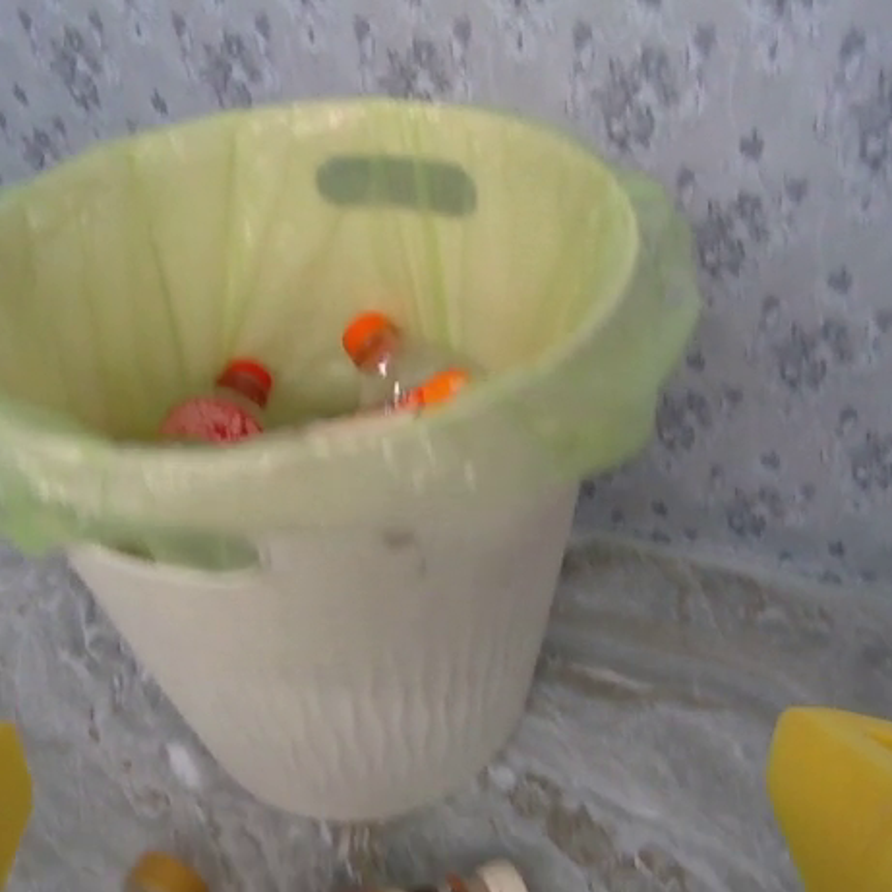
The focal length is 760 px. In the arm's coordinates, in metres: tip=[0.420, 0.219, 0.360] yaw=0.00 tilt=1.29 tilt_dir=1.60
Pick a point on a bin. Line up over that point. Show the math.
Bin: at (337, 608)
Going straight down, the gripper lands: below the picture
Gap right in the picture ~ -0.027 m
Gap up in the picture ~ 0.109 m
Picture right, in the arm's axes = (cos(yaw), sin(yaw)) = (cos(0.00), sin(0.00)) = (1.000, 0.000)
Picture up, in the arm's axes = (-sin(yaw), cos(yaw)) = (0.000, 1.000)
Move = gap right * picture right + gap up * picture up = -0.027 * (1.000, 0.000) + 0.109 * (0.000, 1.000) = (-0.027, 0.109) m
Target = tip + move = (0.420, 0.219) + (-0.027, 0.109) = (0.393, 0.328) m
Distance to move = sqrt((-0.027)**2 + 0.109**2) = 0.112 m
Lined up before moving (within 0.02 m)? 0.112 >= 0.02, so no
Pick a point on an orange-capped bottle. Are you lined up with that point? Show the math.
Orange-capped bottle: at (221, 416)
Going straight down, the gripper lands: below the picture
Gap right in the picture ~ -0.098 m
Gap up in the picture ~ 0.259 m
Picture right, in the arm's axes = (cos(yaw), sin(yaw)) = (cos(0.00), sin(0.00)) = (1.000, 0.000)
Picture up, in the arm's axes = (-sin(yaw), cos(yaw)) = (0.000, 1.000)
Move = gap right * picture right + gap up * picture up = -0.098 * (1.000, 0.000) + 0.259 * (0.000, 1.000) = (-0.098, 0.259) m
Target = tip + move = (0.420, 0.219) + (-0.098, 0.259) = (0.322, 0.478) m
Distance to move = sqrt((-0.098)**2 + 0.259**2) = 0.277 m
Lined up (within 0.02 m)? 0.277 >= 0.02, so no
